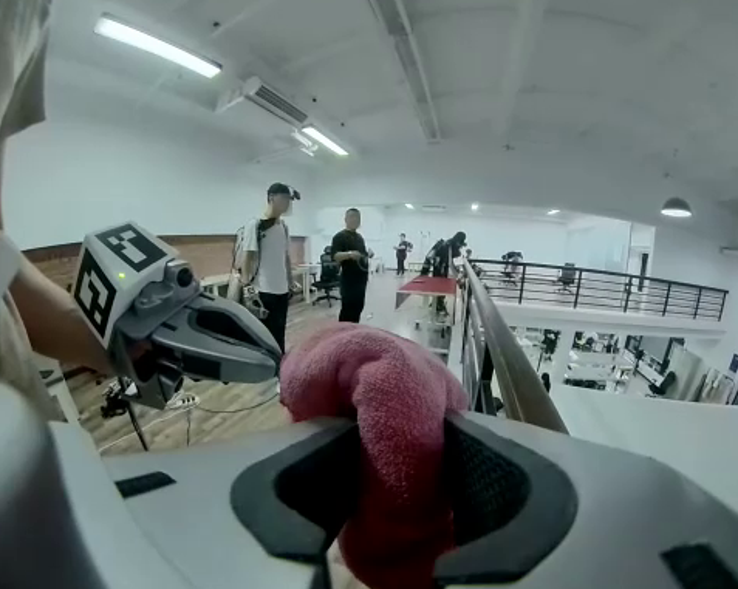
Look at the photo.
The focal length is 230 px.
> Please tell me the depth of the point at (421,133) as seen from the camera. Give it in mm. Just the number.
4034
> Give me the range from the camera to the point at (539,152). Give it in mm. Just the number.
3485
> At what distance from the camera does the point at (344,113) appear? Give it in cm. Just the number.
351.1
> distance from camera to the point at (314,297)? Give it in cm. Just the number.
542.6
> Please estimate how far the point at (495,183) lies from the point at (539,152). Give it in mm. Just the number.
1098
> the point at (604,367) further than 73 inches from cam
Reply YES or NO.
YES
